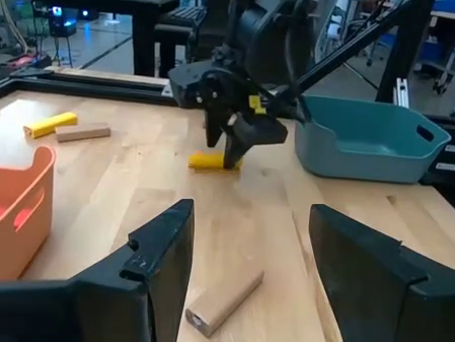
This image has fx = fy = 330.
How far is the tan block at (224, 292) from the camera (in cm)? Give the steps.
True size ≈ 2.6 cm
Opposite edges: (215, 283), (238, 306)
Size in the image = √((238 − 215)² + (306 − 283)²) = 33 px
Depth = focal length × true size / size in the image = 330 × 2.6 / 33 = 26.0 cm
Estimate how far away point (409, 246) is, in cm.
36.2
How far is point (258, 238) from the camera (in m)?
0.35
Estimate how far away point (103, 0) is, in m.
1.08
